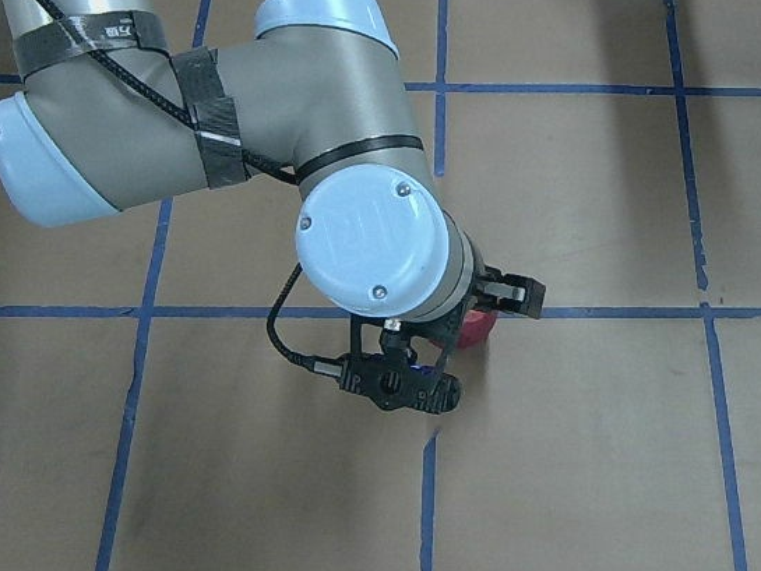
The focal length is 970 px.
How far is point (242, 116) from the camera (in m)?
0.53
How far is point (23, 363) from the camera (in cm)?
81.5
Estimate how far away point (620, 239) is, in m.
0.90
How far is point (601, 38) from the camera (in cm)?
100.8
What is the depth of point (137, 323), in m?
0.83
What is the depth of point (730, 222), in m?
0.91
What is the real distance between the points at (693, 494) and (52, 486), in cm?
51.1
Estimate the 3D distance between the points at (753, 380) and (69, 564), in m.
0.56
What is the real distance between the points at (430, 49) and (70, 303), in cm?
41.0
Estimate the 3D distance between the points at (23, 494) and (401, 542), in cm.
30.1
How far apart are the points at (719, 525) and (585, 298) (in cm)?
21.6
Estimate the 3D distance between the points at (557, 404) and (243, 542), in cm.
27.0
